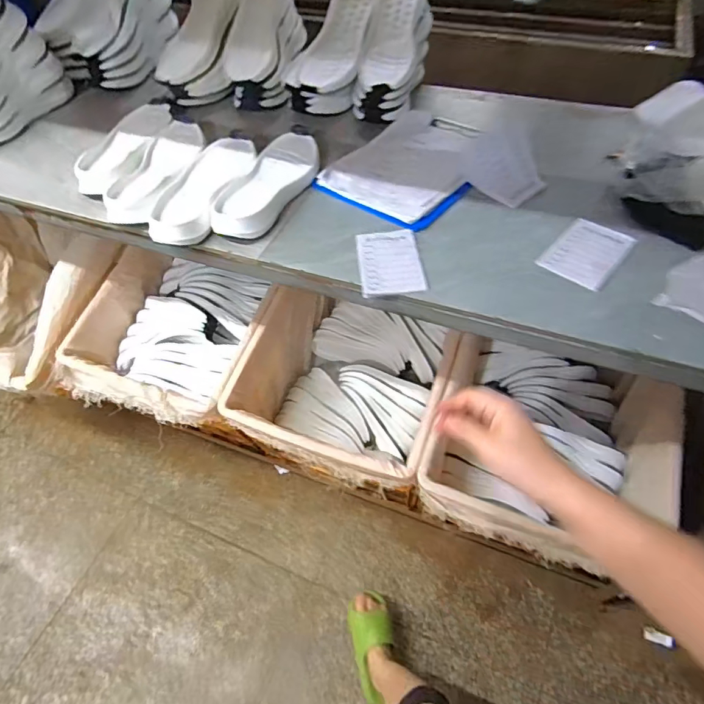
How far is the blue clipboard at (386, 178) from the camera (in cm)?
79.1
